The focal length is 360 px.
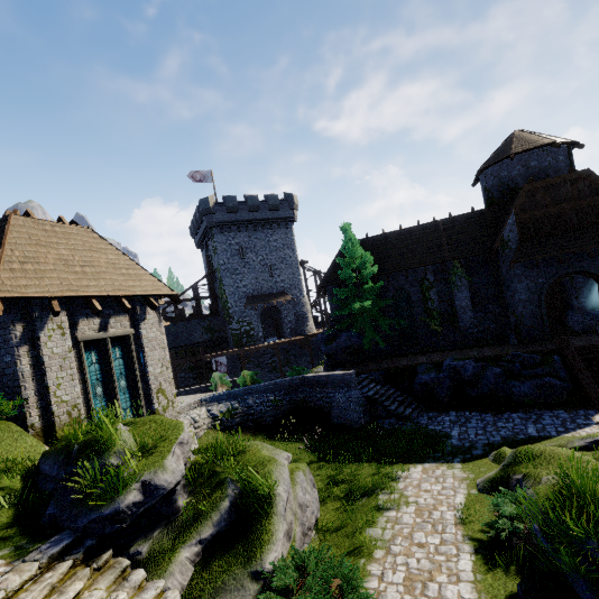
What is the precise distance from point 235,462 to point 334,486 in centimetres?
461

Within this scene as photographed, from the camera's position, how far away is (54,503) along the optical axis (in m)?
7.22

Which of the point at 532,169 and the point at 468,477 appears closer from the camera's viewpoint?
the point at 468,477

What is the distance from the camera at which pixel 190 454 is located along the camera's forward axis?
8619mm

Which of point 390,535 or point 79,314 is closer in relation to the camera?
point 390,535

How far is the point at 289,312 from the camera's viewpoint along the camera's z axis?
141ft

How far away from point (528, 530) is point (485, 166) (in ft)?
79.5

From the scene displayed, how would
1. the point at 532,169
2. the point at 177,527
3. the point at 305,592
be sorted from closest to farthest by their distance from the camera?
the point at 305,592 < the point at 177,527 < the point at 532,169

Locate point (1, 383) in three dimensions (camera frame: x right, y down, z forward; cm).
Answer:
(-867, 245, 1023)

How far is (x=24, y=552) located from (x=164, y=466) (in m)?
2.63

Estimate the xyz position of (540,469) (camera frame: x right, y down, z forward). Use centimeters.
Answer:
(645, 457, 951)

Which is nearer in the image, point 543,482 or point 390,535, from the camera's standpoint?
point 543,482

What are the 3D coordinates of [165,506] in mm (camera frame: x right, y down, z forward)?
(-2798, 4323, 7254)

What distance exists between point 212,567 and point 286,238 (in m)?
39.4

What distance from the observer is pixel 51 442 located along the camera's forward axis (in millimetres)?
10337

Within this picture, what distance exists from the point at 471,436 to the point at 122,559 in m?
12.9

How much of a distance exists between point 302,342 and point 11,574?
3666 cm

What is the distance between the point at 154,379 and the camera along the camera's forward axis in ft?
46.5

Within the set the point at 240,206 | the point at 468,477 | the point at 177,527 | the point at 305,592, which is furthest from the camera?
the point at 240,206

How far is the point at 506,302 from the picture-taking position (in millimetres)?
23805

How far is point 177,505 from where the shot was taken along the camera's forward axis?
7.39 m

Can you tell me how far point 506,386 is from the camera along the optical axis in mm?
17349

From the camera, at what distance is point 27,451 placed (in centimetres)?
915
